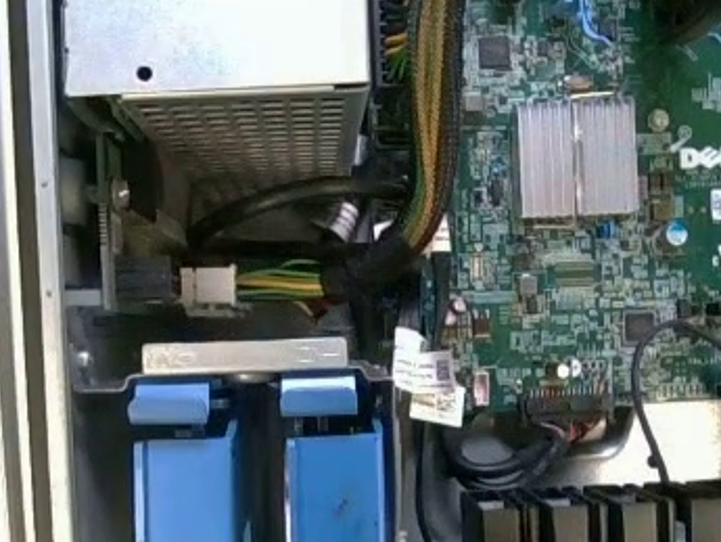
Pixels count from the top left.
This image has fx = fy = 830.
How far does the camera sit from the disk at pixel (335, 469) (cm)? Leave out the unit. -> 17.6
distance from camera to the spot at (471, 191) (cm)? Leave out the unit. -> 32.3
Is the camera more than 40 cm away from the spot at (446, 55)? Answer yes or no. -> no
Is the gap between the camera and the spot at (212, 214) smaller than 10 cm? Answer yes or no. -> no
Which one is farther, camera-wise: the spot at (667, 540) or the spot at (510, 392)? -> spot at (510, 392)
